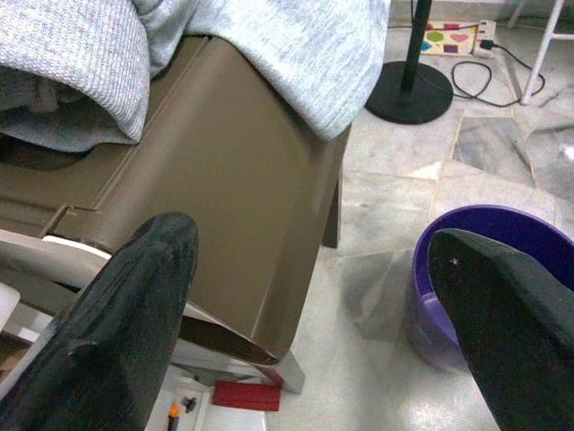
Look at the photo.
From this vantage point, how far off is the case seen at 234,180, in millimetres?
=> 206 mm
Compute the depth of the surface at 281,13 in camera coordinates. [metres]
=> 0.224 m
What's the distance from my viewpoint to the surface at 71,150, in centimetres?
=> 16.1 cm
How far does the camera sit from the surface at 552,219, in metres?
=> 0.901 m
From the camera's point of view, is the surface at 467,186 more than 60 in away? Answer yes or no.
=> no
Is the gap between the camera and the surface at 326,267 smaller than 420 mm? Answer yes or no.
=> no
